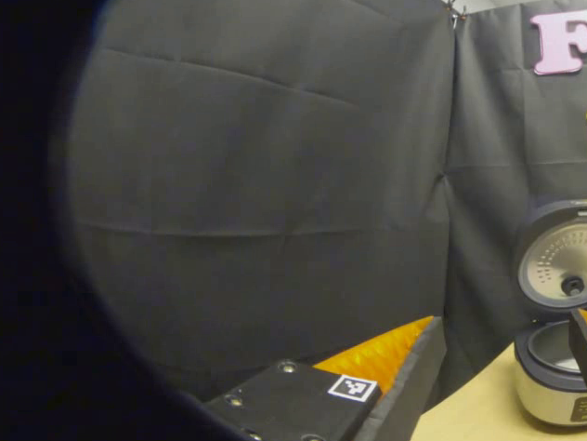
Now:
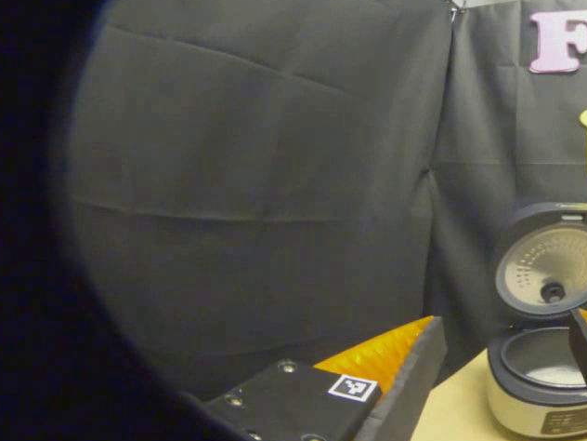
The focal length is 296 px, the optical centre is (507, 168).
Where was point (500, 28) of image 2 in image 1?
[502, 32]
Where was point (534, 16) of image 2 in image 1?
[534, 19]
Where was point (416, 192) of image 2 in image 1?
[432, 197]
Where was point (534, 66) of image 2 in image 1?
[538, 68]
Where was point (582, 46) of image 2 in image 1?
[584, 45]
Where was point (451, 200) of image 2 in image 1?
[467, 203]
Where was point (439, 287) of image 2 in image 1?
[460, 288]
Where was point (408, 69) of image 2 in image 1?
[415, 78]
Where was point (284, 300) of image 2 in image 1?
[311, 309]
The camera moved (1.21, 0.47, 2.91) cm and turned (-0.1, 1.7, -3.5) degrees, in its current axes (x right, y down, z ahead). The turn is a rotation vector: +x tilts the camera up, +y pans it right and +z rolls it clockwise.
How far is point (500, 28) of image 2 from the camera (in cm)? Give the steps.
In image 1: (502, 32)
Lens distortion: too large to triangulate
Estimated depth ≈ 119.8 cm
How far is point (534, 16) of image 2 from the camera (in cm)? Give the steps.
In image 1: (534, 19)
Lens distortion: too large to triangulate
Estimated depth ≈ 116.2 cm
